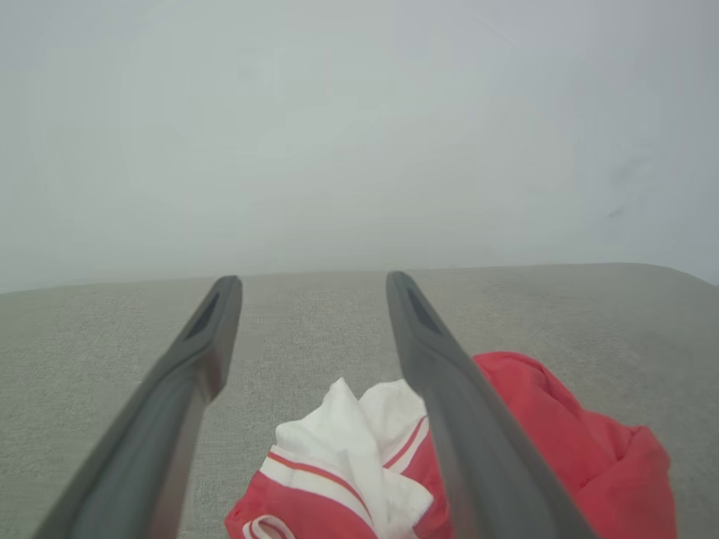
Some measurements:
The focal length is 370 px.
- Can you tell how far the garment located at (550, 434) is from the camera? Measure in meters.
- 0.218 meters or so.
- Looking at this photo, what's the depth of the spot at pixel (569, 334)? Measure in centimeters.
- It's 40.6 centimeters away.
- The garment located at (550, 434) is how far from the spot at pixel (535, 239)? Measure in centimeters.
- Around 63.5 centimeters.
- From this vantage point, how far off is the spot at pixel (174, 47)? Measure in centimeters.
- Maybe 48.2 centimeters.
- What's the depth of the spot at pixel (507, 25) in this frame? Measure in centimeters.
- It's 57.3 centimeters away.
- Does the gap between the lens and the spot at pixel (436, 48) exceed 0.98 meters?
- No
